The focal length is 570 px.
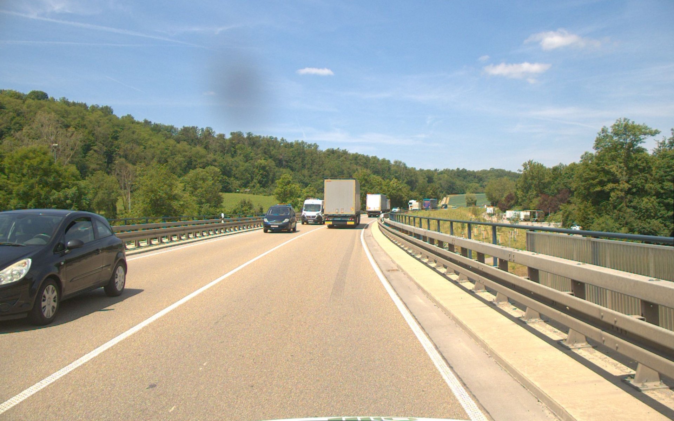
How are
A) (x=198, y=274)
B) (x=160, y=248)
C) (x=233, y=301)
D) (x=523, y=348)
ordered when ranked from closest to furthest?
(x=523, y=348), (x=233, y=301), (x=198, y=274), (x=160, y=248)

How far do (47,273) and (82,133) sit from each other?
74.9 meters

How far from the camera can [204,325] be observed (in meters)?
7.37

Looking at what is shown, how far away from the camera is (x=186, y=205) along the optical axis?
77.8 m

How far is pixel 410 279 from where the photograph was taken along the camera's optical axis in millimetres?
12264

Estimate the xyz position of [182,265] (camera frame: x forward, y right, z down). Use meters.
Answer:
(15.08, -4.26, 1.49)

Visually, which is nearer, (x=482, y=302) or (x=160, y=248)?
(x=482, y=302)

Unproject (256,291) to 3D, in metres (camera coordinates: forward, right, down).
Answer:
(10.38, -1.58, 1.47)

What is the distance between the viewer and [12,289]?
24.8 feet

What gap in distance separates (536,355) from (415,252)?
1256 cm

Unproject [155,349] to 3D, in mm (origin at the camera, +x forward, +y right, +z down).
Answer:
(6081, -2008, 1460)

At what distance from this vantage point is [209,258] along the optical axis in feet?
57.1

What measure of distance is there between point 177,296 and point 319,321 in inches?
127

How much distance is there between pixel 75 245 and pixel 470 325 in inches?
230

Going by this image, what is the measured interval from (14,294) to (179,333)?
2713 mm

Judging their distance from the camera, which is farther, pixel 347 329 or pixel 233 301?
pixel 233 301

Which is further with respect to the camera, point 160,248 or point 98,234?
point 160,248

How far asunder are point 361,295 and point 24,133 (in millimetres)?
71141

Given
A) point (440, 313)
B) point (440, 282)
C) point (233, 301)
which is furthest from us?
point (440, 282)

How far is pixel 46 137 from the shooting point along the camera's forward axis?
7038cm

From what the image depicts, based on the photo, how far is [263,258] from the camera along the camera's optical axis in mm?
17336

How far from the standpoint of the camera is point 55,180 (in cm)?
5148

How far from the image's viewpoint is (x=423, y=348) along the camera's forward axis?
247 inches
